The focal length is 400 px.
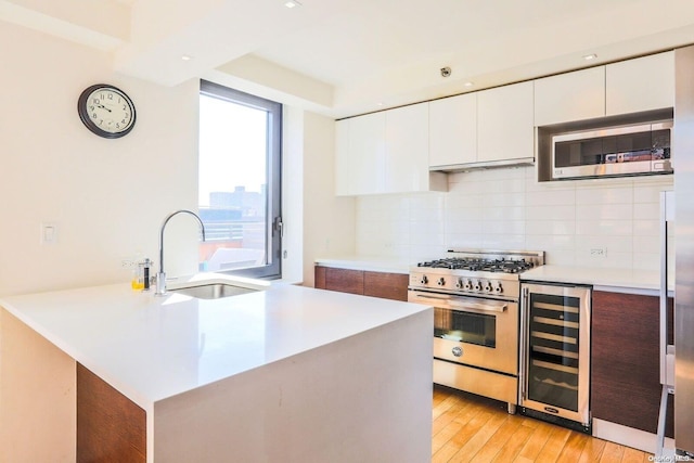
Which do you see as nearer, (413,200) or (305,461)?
(305,461)

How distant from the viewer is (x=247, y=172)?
336 centimetres

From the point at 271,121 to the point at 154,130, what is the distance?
124 centimetres

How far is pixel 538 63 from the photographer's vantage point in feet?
8.15

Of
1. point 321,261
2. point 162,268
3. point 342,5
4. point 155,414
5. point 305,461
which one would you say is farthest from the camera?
point 321,261

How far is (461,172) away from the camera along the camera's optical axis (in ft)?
11.2

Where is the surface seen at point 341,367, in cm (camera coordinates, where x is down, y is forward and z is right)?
(41, 123, -2)

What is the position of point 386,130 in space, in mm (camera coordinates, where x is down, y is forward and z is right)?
(-875, 3502, 343)

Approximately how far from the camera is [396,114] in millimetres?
3434

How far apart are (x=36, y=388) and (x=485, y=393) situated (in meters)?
2.58

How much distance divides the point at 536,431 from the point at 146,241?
103 inches

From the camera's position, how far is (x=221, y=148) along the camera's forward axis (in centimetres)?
313

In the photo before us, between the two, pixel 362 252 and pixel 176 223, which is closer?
pixel 176 223

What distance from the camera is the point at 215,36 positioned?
1.90m

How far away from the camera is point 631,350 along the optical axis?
2.17 metres

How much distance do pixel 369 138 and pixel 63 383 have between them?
278 centimetres

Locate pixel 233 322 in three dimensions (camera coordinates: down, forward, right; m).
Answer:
(0.32, 1.42, -0.40)

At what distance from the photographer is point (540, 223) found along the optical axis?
3.02 m

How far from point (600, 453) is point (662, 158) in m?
1.67

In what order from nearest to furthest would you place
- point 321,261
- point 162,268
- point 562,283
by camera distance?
point 162,268 < point 562,283 < point 321,261

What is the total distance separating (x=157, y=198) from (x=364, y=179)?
177 cm

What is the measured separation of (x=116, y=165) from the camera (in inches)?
91.7
